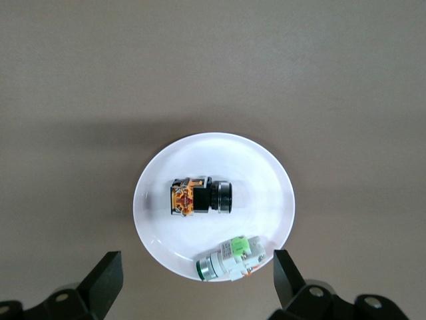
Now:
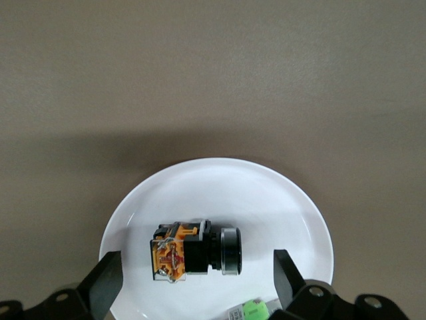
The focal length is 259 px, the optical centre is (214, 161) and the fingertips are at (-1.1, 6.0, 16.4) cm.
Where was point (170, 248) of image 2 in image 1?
[183, 193]
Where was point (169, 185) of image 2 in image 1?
[182, 150]
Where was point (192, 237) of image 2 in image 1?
[199, 186]
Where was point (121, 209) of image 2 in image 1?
[150, 166]
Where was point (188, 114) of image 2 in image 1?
[192, 101]
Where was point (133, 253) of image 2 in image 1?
[155, 199]
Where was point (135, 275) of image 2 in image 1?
[156, 214]
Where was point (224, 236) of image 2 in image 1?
[221, 187]
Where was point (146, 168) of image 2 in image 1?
[165, 139]
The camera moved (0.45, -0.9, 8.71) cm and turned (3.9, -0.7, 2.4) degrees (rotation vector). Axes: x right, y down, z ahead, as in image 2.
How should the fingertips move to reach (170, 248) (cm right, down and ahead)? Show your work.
Same point in image 1: (183, 193)
Lens distortion: small
Corrected for the turn = (183, 193) rotated by (-3.9, 0.7, -2.4) degrees = (188, 212)
Disparity in y = 212 - 248 = -36 px
Pixels from centre = 212 - 161 = 51 px
Depth = (focal length · move down - pixels from centre · move ahead) / disparity = (259 · (-0.9) - 51 · 8.71) / (-36) = (-233.1 - 444.21) / (-36) = -677.31 / (-36) = 18.8 cm
Right of the camera = (x - centre x) · depth / focal length = (170 - 214) · 18.8 / 259 = -3.2 cm
Down from the camera = (y - centre y) · depth / focal length = (248 - 161) · 18.8 / 259 = 6.3 cm
Offset = (right, down, depth) - fingertips = (-3.2, 6.3, 18.8) - (-1.1, 6.0, 16.4) = (-2.1, 0.3, 2.4) cm
Between the fingers? no
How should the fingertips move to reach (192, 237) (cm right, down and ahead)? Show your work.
Same point in image 1: (199, 186)
Lens distortion: small
Corrected for the turn = (199, 186) rotated by (-3.9, 0.7, -2.4) degrees = (203, 204)
Disparity in y = 204 - 237 = -33 px
Pixels from centre = 204 - 161 = 43 px
Depth = (focal length · move down - pixels from centre · move ahead) / disparity = (259 · (-0.9) - 43 · 8.71) / (-33) = (-233.1 - 374.53) / (-33) = -607.63 / (-33) = 18.4 cm
Right of the camera = (x - centre x) · depth / focal length = (192 - 214) · 18.4 / 259 = -1.6 cm
Down from the camera = (y - centre y) · depth / focal length = (237 - 161) · 18.4 / 259 = 5.4 cm
Offset = (right, down, depth) - fingertips = (-1.6, 5.4, 18.4) - (-1.1, 6.0, 16.4) = (-0.5, -0.6, 2.0) cm
Between the fingers? no
